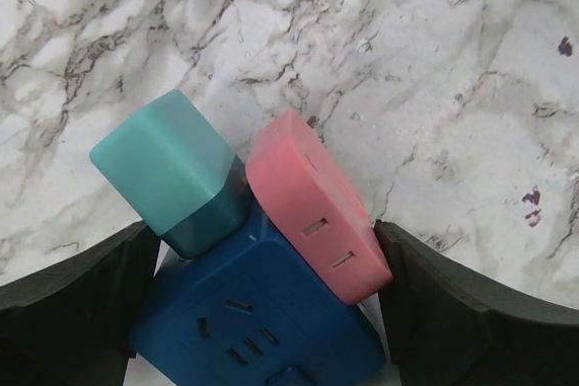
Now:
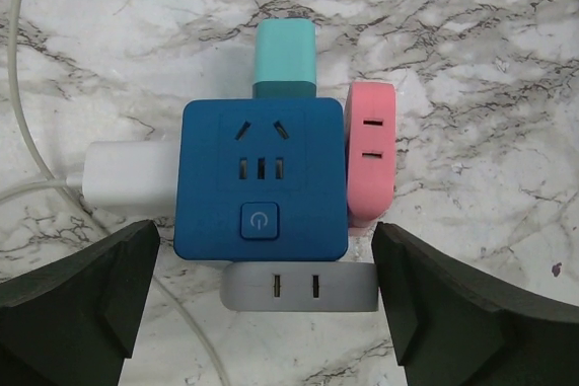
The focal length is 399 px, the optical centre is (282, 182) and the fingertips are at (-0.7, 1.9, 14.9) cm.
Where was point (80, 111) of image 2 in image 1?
[18, 275]
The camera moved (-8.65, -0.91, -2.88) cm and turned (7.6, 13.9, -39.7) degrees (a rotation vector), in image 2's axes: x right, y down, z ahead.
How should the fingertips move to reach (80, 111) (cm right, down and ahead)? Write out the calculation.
Same point in image 1: (18, 275)
Lens distortion: small
Without the rotation = (18, 275) rotated by (-7.6, -13.9, 39.7) degrees = (-167, 78)
Parallax in x = -167 − 80 = -247 px
Pixels from centre = -167 − 282 = -449 px
Depth = (focal length × move right − pixels from centre × move ahead) ÷ parallax = (399 × (-8.65) − (-449) × (-2.88)) ÷ (-247) = (-3451.35 − 1293.12) ÷ (-247) = -4744.47 ÷ (-247) = 19.2 cm
Right of the camera = (x − centre x) × depth ÷ focal length = (80 − 282) × 19.2 ÷ 399 = -9.7 cm
Down from the camera = (y − centre y) × depth ÷ focal length = (111 − 182) × 19.2 ÷ 399 = -3.4 cm
Offset = (right, down, depth) − fingertips = (-9.7, -3.4, 19.2) − (-0.7, 1.9, 14.9) = (-9.0, -5.3, 4.3) cm
If I closed now, would that point be between the fingertips? no
